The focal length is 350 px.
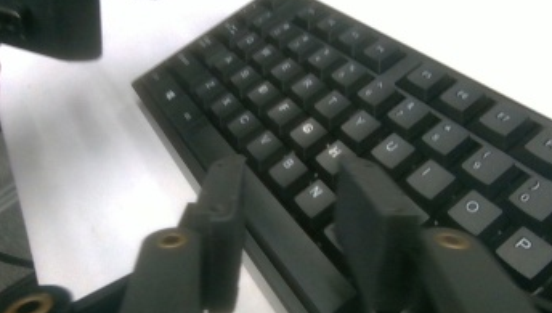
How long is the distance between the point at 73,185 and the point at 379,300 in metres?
0.194

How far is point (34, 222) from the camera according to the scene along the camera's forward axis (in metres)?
0.194

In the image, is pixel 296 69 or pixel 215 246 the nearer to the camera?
pixel 215 246

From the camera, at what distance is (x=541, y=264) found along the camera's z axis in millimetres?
113

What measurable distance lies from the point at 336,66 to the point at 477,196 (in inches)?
3.68

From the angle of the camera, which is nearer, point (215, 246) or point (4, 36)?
point (215, 246)

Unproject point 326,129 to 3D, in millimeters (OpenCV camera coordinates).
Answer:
(24, -13, 167)

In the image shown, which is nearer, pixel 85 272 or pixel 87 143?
pixel 85 272

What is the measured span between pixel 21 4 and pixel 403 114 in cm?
14.5

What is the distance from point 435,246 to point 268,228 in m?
0.085

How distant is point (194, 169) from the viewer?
0.174m

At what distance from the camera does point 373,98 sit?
0.165 meters

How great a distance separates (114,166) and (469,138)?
186 millimetres

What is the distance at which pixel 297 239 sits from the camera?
137mm

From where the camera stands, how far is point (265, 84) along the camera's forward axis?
0.618 ft

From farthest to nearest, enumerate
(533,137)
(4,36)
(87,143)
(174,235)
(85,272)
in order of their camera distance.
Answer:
(87,143) → (85,272) → (533,137) → (4,36) → (174,235)

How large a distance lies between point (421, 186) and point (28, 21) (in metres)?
0.145

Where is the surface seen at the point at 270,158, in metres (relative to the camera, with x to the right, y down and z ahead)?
(-0.003, 0.001, 0.162)

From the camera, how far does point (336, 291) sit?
0.123 meters

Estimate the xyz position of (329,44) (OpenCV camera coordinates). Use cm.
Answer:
(3.0, -6.4, 20.0)

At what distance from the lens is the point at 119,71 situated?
0.260 meters

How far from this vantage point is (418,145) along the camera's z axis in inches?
5.90

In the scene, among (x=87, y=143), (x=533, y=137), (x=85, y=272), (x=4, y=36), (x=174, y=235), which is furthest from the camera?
(x=87, y=143)
